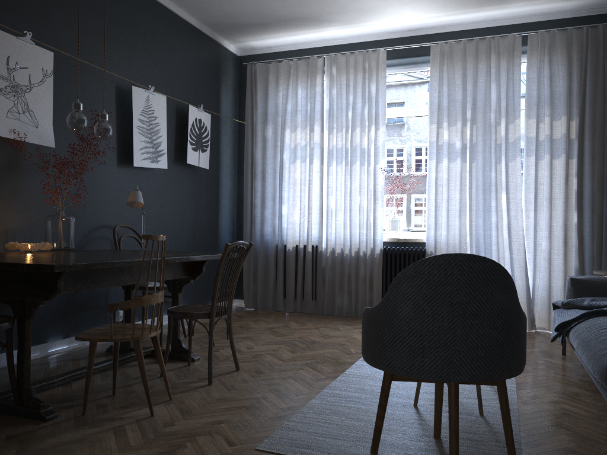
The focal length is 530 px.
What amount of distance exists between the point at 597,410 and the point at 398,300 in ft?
4.95

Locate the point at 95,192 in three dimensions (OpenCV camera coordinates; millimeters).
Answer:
(-1608, -333, 4068)

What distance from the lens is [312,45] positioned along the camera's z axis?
5.85 m

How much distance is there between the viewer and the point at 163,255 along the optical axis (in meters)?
2.62

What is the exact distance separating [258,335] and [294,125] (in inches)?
96.2

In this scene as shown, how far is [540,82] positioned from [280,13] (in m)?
2.53

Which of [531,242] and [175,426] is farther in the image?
[531,242]

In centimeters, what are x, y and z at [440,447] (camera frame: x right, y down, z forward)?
(56, 86, 215)

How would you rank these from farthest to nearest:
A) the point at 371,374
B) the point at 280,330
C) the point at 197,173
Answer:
the point at 197,173, the point at 280,330, the point at 371,374

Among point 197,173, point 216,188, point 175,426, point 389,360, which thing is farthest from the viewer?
point 216,188

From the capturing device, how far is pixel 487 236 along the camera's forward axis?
498 centimetres

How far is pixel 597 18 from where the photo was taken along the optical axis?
4.87m

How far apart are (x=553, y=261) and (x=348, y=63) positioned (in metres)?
2.82

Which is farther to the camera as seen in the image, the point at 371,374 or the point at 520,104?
the point at 520,104

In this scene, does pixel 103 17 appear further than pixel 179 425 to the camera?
Yes

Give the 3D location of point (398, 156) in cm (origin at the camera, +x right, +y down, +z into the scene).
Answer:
(104, -86, 574)

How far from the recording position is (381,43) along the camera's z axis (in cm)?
559

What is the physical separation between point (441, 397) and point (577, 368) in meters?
1.80

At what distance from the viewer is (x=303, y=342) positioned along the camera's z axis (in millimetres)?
4200

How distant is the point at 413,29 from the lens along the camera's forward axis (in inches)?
214

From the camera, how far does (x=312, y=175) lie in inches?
223

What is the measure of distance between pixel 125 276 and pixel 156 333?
0.50 m

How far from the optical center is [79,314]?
12.9 ft
